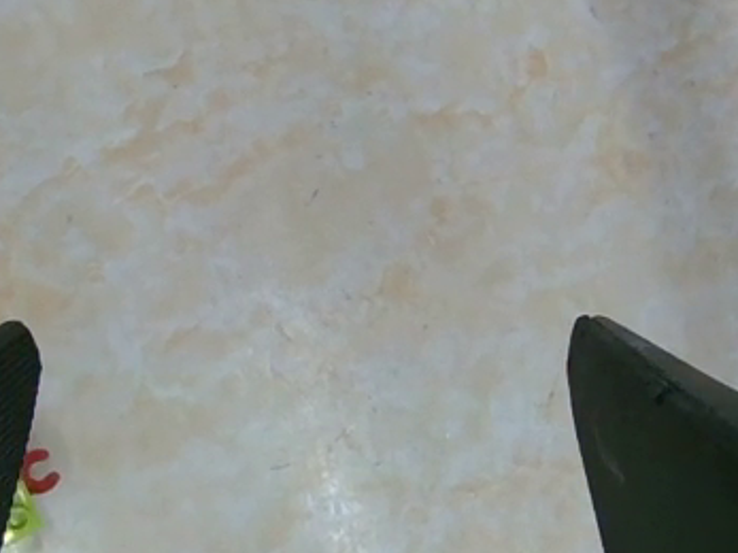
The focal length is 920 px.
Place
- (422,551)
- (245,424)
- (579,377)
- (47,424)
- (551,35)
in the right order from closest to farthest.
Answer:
1. (579,377)
2. (47,424)
3. (245,424)
4. (422,551)
5. (551,35)

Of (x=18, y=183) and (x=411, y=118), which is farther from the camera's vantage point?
(x=411, y=118)

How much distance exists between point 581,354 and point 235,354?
0.306 meters

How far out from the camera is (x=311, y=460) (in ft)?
1.467

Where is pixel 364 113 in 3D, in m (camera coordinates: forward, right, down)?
(0.480, -0.003, -0.086)

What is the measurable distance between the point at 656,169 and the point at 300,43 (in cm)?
23.5

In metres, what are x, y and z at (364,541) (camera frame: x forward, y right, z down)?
(0.455, -0.003, 0.128)

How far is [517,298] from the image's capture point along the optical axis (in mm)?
510

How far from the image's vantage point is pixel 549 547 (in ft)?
1.647

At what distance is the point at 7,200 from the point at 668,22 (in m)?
0.415

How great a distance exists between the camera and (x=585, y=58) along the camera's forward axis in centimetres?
55.0

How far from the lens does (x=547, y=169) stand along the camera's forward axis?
20.81 inches

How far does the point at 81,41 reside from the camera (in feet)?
1.372

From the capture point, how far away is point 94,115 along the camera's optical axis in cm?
41.7

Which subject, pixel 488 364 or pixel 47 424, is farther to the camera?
pixel 488 364

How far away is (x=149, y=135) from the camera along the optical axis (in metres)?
0.429

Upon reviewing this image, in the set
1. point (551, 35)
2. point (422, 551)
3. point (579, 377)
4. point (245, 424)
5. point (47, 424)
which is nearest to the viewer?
point (579, 377)

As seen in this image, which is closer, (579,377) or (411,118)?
(579,377)

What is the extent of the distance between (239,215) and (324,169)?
5.3 cm

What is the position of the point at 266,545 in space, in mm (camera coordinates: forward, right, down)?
(433, -48, 125)

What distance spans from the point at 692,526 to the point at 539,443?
407mm

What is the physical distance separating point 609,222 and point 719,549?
459 millimetres

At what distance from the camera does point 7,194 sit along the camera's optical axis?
1.301ft
